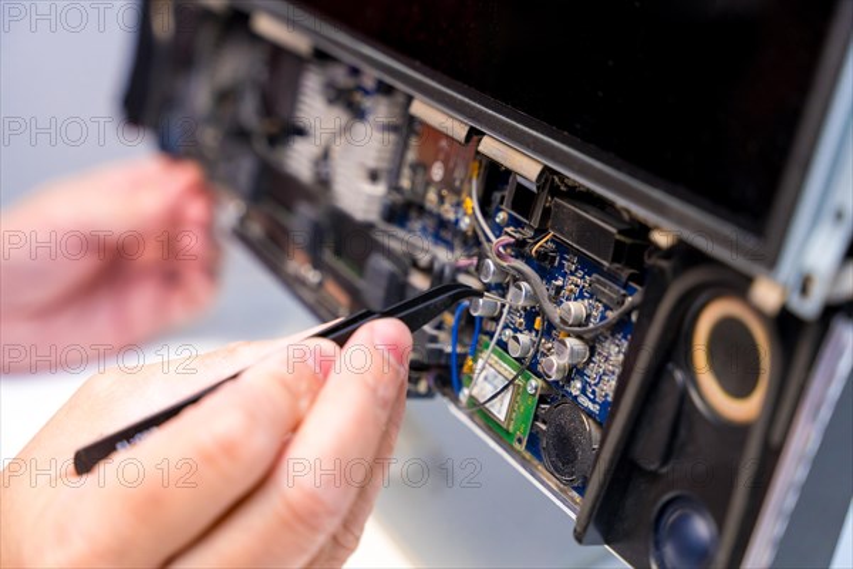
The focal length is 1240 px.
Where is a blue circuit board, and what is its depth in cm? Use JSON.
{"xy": [603, 346], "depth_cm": 32.7}
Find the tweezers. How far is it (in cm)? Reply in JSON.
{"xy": [333, 332], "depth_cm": 31.2}
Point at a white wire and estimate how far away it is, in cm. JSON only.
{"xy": [489, 350], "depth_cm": 35.8}
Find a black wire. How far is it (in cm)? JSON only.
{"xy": [509, 380], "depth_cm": 35.0}
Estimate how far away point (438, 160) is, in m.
0.389
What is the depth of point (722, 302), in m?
0.290
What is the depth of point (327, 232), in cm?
45.4
